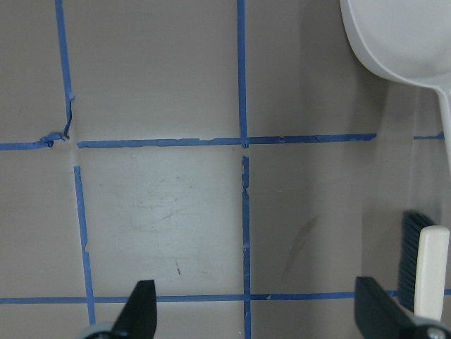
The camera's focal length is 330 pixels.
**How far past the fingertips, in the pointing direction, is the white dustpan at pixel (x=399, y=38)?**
approximately 29.9 cm

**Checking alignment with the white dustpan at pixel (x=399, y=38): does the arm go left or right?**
right

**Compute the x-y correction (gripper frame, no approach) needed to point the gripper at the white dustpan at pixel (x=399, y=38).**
right by 21.5 cm, up by 20.1 cm

